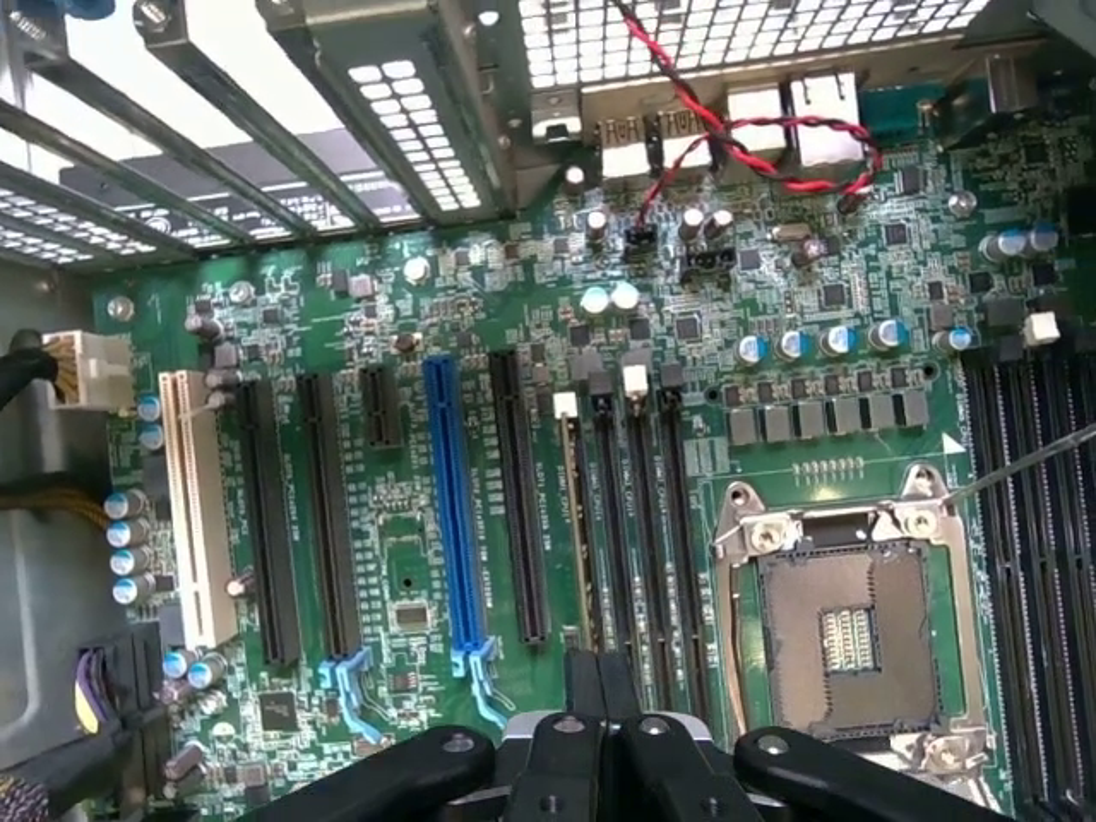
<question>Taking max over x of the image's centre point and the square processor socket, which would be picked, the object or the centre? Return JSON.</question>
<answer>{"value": "the object"}</answer>
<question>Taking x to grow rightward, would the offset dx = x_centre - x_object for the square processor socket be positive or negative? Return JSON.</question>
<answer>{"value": "negative"}</answer>
